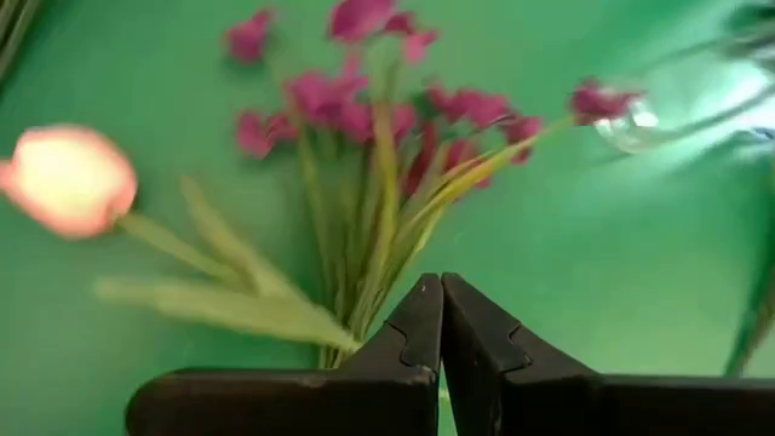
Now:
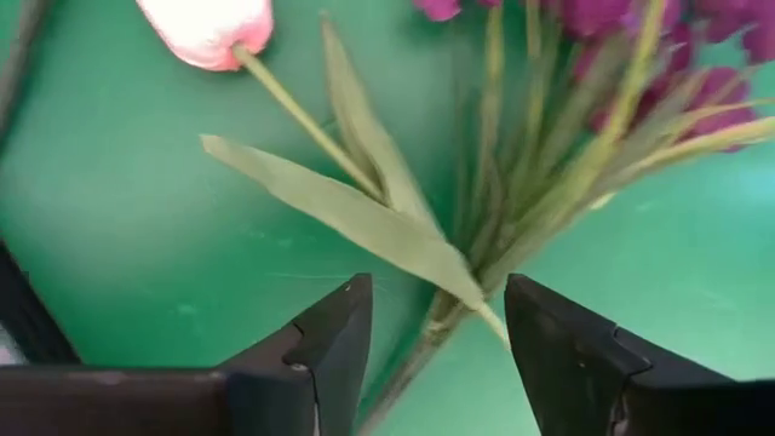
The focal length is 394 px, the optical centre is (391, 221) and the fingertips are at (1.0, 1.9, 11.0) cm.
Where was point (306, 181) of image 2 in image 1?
[189, 293]
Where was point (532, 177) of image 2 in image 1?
[359, 240]
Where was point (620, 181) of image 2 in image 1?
[417, 225]
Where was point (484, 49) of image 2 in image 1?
[301, 164]
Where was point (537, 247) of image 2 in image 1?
[385, 287]
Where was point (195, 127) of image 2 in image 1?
[86, 279]
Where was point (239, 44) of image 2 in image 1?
[110, 207]
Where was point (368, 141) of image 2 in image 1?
[233, 251]
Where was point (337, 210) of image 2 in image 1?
[220, 306]
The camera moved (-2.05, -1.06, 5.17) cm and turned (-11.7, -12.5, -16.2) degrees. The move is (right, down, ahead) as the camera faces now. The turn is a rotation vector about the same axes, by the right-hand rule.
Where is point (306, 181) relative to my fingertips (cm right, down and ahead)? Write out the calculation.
In image 1: (189, 293)
Lens distortion: small, but the parallax is too slight for a reliable depth
Depth ≈ 13.7 cm
Right of the camera = (x - centre x) × depth / focal length = (306 - 391) × 13.7 / 394 = -3.0 cm
Down from the camera = (y - centre y) × depth / focal length = (181 - 221) × 13.7 / 394 = -1.4 cm
From the fingertips = (right, down, depth) - fingertips = (-3.0, -1.4, 13.7) - (1.0, 1.9, 11.0) = (-4.0, -3.3, 2.7) cm
If I closed now, would that point be between the fingertips? no
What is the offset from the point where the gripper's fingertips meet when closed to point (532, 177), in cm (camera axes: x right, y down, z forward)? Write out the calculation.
In image 1: (359, 240)
Lens distortion: small
With the camera's turn undone = (359, 240) rotated by (11.7, 12.5, 16.2) degrees = (452, 162)
Disparity in x = 452 - 532 = -80 px
Pixels from centre = 452 - 391 = 61 px
Depth = (focal length × move right - pixels from centre × move ahead) / disparity = (394 × (-2.05) - 61 × 5.17) / (-80) = (-807.7 - 315.37) / (-80) = -1123.07 / (-80) = 14.0 cm
Right of the camera = (x - centre x) × depth / focal length = (532 - 391) × 14.0 / 394 = 5.0 cm
Down from the camera = (y - centre y) × depth / focal length = (177 - 221) × 14.0 / 394 = -1.6 cm
From the fingertips = (right, down, depth) - fingertips = (5.0, -1.6, 14.0) - (1.0, 1.9, 11.0) = (4.0, -3.5, 3.0) cm
If I closed now, would that point be between the fingertips? no
